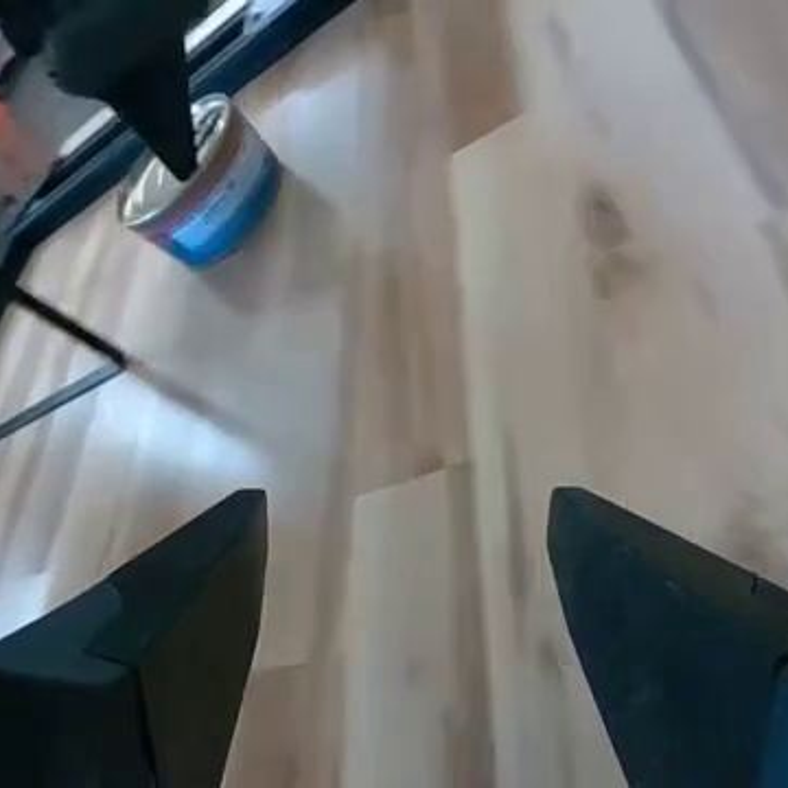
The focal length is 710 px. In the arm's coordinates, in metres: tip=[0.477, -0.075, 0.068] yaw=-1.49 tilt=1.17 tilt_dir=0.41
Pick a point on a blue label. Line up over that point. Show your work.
Blue label: at (213, 193)
Going straight down, the gripper lands at: (612, 665)
Error right in the image ≈ -0.128 m
Error up in the image ≈ 0.252 m
Image right, in the arm's axes = (cos(yaw), sin(yaw)) = (cos(-1.49), sin(-1.49)) = (0.081, -0.997)
Image up, in the arm's axes = (-sin(yaw), cos(yaw)) = (0.997, 0.081)
Move = error right · image right + error up · image up = -0.128 · (0.081, -0.997) + 0.252 · (0.997, 0.081) = (0.241, 0.148) m
Target = tip + move = (0.477, -0.075) + (0.241, 0.148) = (0.718, 0.073) m
Length of the move = √(0.241² + 0.148²) = 0.283 m
Lined up before moving (within 0.02 m)? 0.283 ≥ 0.02, so no
